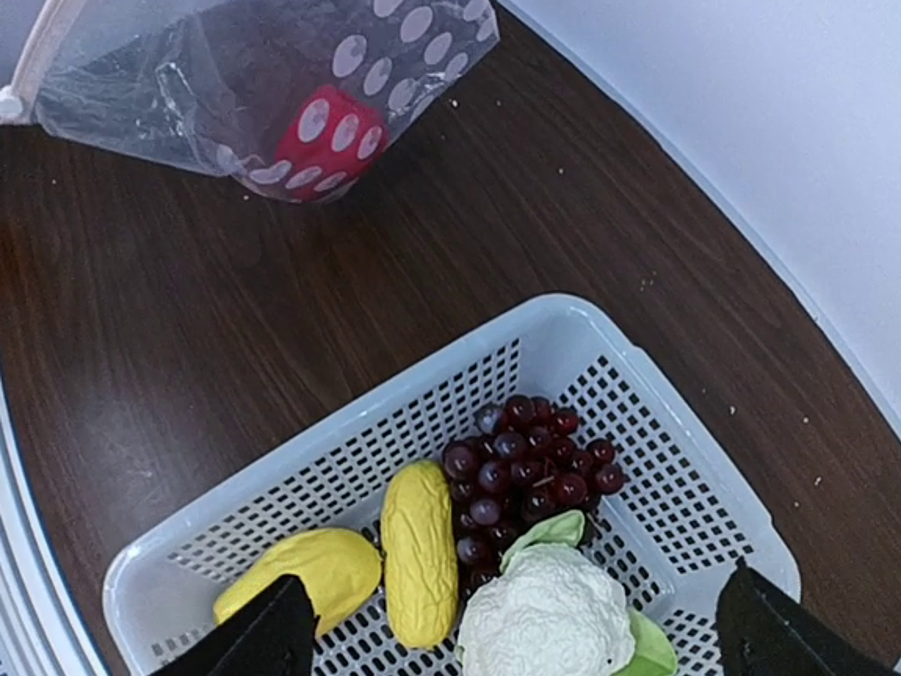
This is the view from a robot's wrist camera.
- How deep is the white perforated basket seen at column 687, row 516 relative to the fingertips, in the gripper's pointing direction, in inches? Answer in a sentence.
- The gripper's remaining advance to be level with the white perforated basket seen at column 687, row 516 is 7 inches.
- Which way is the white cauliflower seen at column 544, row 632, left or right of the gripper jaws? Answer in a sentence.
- From the hand's current position, the white cauliflower seen at column 544, row 632 is to the right.
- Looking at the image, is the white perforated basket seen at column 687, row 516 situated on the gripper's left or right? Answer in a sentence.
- In the photo, the white perforated basket seen at column 687, row 516 is found to the right of the gripper.
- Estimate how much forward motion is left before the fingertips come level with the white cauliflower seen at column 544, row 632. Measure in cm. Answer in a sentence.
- Depth-wise, along the approach, the white cauliflower seen at column 544, row 632 lies in front of the fingers by 10 centimeters.
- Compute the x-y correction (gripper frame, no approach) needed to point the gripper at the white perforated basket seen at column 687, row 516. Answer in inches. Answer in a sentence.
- The sideways and vertical offset from the gripper's axis to the white perforated basket seen at column 687, row 516 is 5 inches right and 6 inches down.
